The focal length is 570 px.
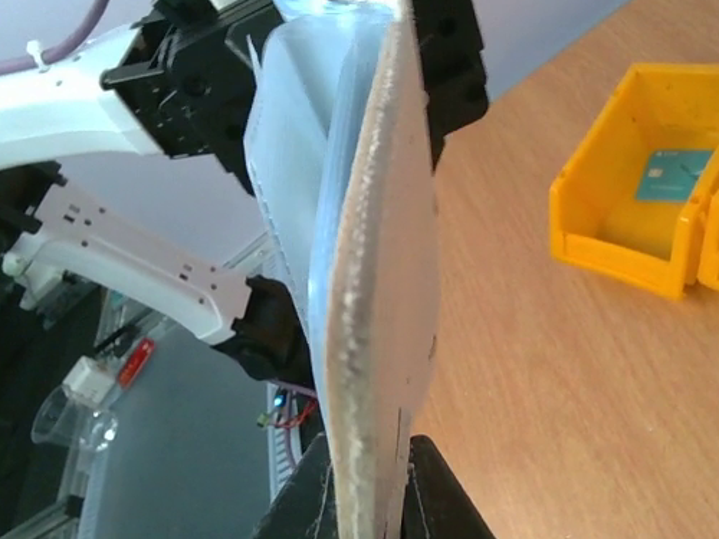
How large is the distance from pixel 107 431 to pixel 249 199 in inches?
16.92

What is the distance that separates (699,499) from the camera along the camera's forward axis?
36.2cm

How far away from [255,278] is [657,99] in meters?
0.41

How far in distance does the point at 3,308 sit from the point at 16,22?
4.10m

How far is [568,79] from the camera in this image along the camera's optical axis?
25.32 inches

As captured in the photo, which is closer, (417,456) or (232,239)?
(417,456)

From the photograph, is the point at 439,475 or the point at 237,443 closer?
the point at 439,475

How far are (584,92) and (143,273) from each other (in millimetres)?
496

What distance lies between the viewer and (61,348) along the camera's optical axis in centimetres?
334.7

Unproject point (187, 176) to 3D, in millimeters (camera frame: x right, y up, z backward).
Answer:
(-243, 133, -804)

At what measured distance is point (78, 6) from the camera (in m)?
0.63

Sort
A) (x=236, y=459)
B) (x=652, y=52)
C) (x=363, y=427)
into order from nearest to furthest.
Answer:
(x=363, y=427)
(x=652, y=52)
(x=236, y=459)

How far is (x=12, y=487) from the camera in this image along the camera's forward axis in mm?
2863

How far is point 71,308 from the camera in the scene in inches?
139.99

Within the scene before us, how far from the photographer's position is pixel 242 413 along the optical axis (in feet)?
2.33

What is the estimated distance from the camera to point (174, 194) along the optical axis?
819mm

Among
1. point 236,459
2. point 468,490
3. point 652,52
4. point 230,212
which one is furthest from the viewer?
point 230,212

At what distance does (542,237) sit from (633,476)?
0.780 feet

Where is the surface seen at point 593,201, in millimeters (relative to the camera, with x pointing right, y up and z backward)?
(206, 59, -492)

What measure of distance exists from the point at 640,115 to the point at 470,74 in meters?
0.37

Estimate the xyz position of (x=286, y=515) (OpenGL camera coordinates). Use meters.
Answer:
(-0.008, -0.028, -0.065)

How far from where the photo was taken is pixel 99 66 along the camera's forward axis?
0.30 meters
